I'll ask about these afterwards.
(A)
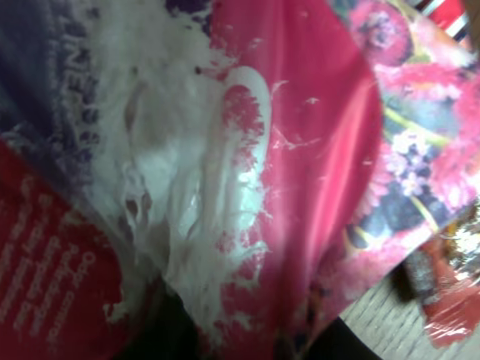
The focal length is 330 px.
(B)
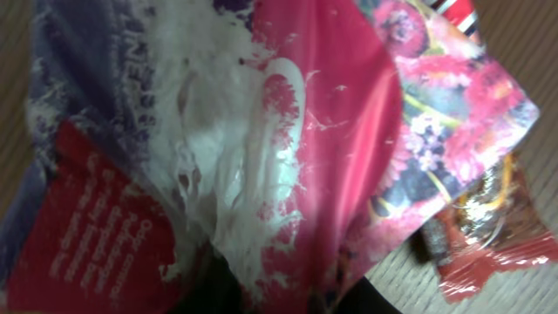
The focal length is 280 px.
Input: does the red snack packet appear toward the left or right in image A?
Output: Right
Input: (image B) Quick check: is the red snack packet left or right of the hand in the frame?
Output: Right
